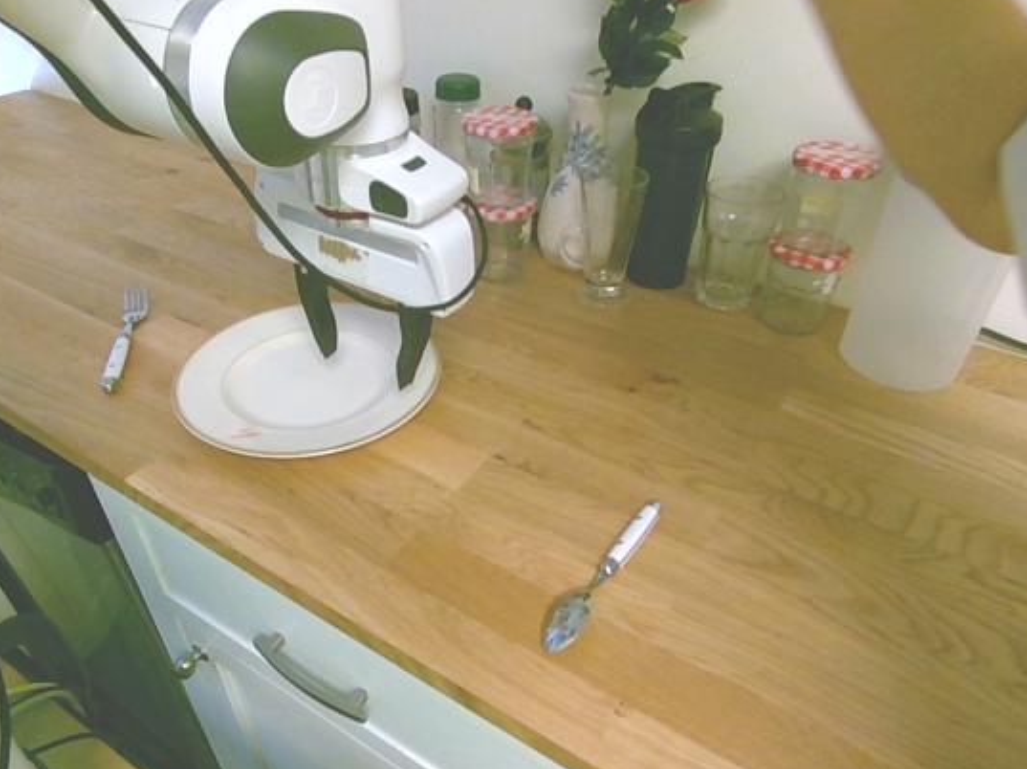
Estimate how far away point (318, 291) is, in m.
0.649
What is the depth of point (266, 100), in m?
0.412
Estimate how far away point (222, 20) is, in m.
0.404
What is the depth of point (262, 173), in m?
0.598
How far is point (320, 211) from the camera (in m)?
0.567
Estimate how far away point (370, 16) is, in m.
0.468
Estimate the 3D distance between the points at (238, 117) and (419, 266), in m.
0.178
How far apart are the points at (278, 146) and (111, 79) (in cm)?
11.0
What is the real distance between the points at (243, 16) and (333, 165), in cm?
12.8
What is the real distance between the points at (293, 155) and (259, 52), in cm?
6.0
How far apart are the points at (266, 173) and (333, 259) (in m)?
0.084
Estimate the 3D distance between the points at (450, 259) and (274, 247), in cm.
18.0
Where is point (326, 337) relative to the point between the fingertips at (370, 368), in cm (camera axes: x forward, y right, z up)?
-0.5, -3.9, 2.7
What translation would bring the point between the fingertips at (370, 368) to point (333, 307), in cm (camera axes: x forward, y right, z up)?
-1.1, -3.1, 5.4
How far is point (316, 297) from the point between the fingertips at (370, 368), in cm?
7.9
